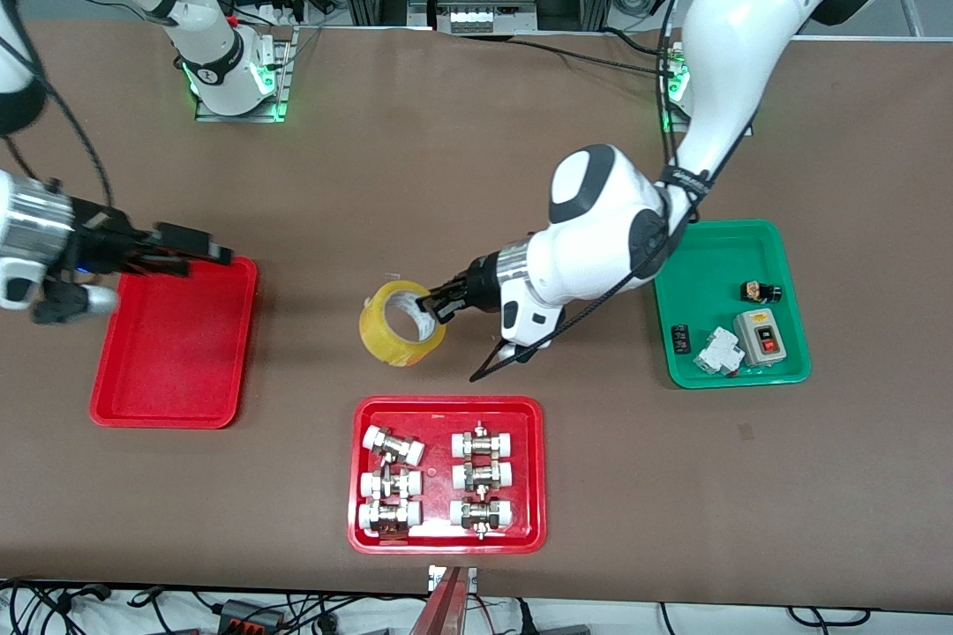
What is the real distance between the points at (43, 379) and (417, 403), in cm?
70.9
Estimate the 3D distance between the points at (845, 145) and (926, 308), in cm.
38.2
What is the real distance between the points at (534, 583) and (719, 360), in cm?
51.5
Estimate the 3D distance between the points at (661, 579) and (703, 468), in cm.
20.4
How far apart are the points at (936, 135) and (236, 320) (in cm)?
153.1
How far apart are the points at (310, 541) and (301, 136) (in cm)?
82.9
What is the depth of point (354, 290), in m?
1.141
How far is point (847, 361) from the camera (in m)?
1.090
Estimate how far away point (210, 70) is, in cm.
115.4
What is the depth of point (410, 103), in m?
1.267
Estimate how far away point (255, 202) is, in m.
1.199
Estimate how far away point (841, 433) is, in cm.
104.8
